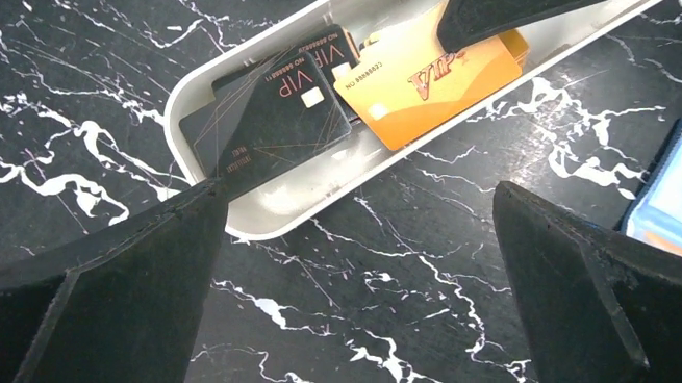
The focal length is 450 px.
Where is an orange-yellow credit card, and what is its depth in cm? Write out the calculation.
Location: (413, 83)
Opposite edges: (405, 23), (458, 113)
Size in the image = sqrt((458 - 405)^2 + (113 - 23)^2) = 104 px
Actual size: about 5.7 cm
Distance = focal length * actual size / size in the image = 450 * 5.7 / 104 = 24.7 cm
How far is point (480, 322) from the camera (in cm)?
31.7
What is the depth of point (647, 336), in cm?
6.9
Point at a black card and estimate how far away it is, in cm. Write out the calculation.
Location: (273, 122)
Opposite edges: (196, 155), (329, 84)
Size in the image = sqrt((329 - 196)^2 + (155 - 84)^2) = 151 px
Actual size: about 8.6 cm
Distance = focal length * actual size / size in the image = 450 * 8.6 / 151 = 25.6 cm
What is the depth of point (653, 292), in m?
0.068
